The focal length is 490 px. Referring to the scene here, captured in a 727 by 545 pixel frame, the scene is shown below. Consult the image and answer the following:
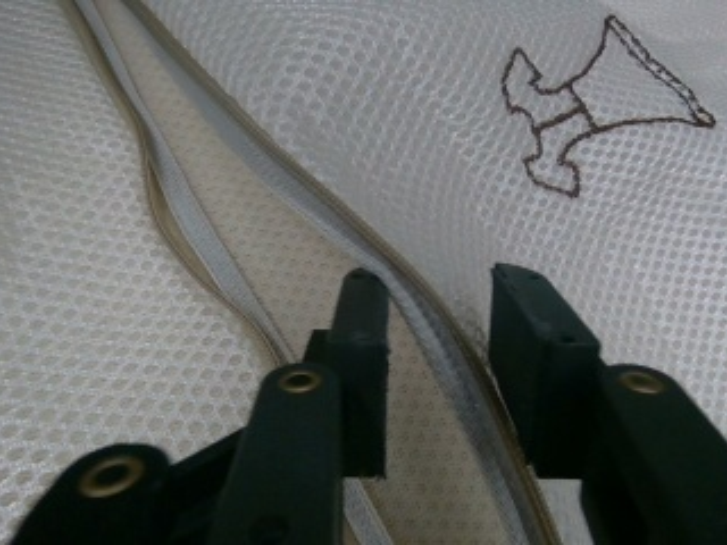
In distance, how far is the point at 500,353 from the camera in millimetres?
91

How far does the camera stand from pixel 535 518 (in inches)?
3.48

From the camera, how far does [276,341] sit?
10.9cm

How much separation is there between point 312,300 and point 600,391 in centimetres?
6.9

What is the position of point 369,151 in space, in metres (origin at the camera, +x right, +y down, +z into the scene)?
(0.002, -0.034, 0.140)

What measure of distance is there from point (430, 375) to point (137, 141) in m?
0.11

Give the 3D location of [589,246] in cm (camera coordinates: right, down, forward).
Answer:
(6.8, -0.8, 14.3)

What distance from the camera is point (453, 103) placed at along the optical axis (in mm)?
155

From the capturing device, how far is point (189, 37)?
155 millimetres

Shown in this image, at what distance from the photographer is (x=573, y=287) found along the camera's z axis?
0.445ft

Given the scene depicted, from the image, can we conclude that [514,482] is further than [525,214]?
No

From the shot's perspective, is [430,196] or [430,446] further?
[430,196]

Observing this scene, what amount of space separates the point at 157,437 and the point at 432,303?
6.1 centimetres

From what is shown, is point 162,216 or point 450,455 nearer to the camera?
point 450,455

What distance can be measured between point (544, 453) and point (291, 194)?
0.09 metres

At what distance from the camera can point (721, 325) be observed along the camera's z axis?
0.14 metres

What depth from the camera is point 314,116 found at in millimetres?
138
